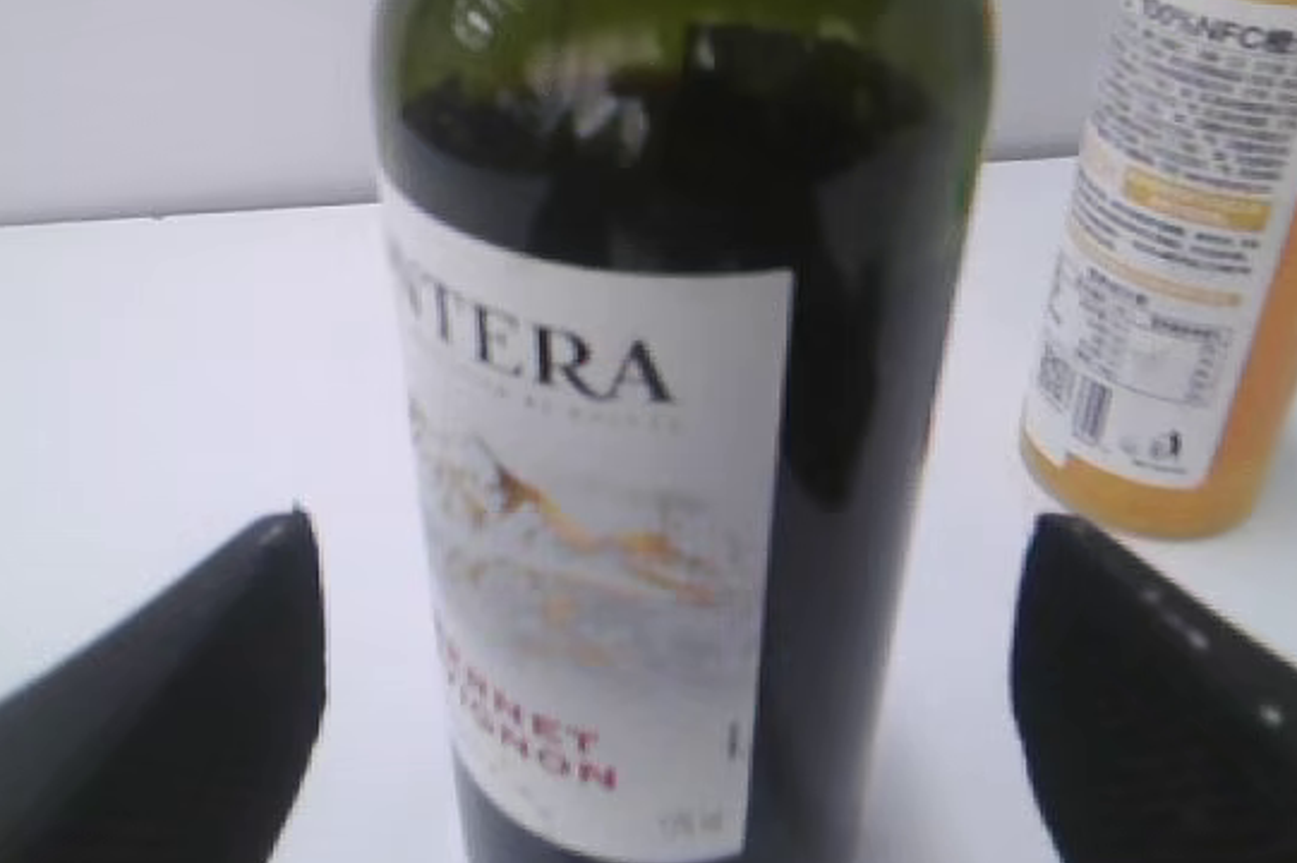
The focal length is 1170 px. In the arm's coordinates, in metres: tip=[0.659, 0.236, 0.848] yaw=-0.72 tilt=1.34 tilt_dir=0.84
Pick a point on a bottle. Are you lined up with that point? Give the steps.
Bottle: pixel (1243, 128)
Going straight down, the gripper lands: below the image
Error right in the image ~ 0.107 m
Error up in the image ~ 0.118 m
Image right, in the arm's axes = (cos(yaw), sin(yaw)) = (cos(-0.72), sin(-0.72)) = (0.752, -0.659)
Image up, in the arm's axes = (-sin(yaw), cos(yaw)) = (0.659, 0.752)
Move = error right * image right + error up * image up = 0.107 * (0.752, -0.659) + 0.118 * (0.659, 0.752) = (0.158, 0.018) m
New position = tip + move = (0.659, 0.236) + (0.158, 0.018) = (0.817, 0.254) m
Distance to move = sqrt(0.158**2 + 0.018**2) = 0.159 m
Lined up (within 0.02 m)? 0.159 >= 0.02, so no
